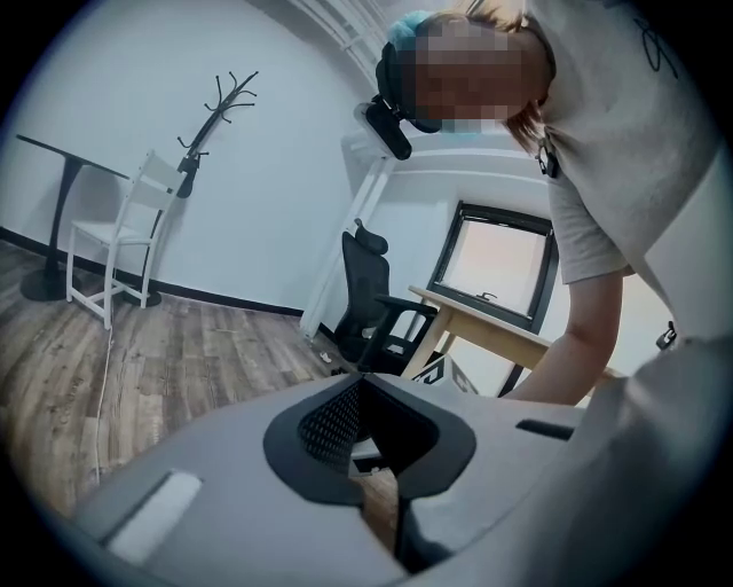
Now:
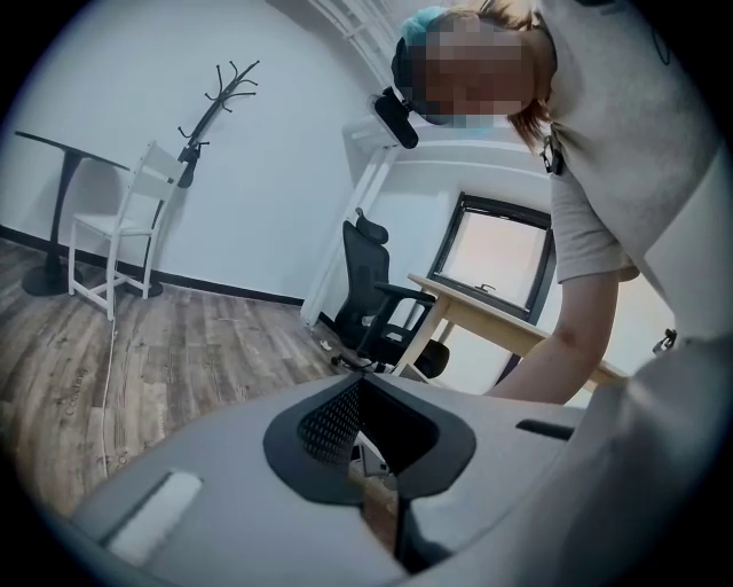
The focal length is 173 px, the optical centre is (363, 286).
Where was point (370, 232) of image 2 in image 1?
[369, 242]
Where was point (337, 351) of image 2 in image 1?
[337, 363]
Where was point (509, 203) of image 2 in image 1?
[508, 210]
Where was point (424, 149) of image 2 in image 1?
[421, 159]
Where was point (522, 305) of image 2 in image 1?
[525, 313]
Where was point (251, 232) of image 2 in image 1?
[250, 242]
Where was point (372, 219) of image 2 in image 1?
[371, 230]
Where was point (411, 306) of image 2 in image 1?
[412, 317]
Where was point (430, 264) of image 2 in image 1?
[430, 274]
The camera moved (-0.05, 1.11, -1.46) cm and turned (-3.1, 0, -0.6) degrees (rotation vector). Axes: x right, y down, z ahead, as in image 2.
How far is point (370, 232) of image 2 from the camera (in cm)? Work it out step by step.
Same point in image 1: (369, 242)
Lens distortion: small
Corrected for the turn = (369, 242) rotated by (3.1, 0, 0.6) degrees = (370, 232)
Disparity in x = 370 − 370 = 0 px, too small to triangulate
Depth ≈ 118.1 cm
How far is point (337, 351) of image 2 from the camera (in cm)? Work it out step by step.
Same point in image 1: (337, 363)
Lens distortion: small
Corrected for the turn = (337, 363) rotated by (3.1, 0, 0.6) degrees = (337, 352)
Disparity in y = 352 − 351 = 1 px, too small to triangulate
Depth ≈ 138.9 cm
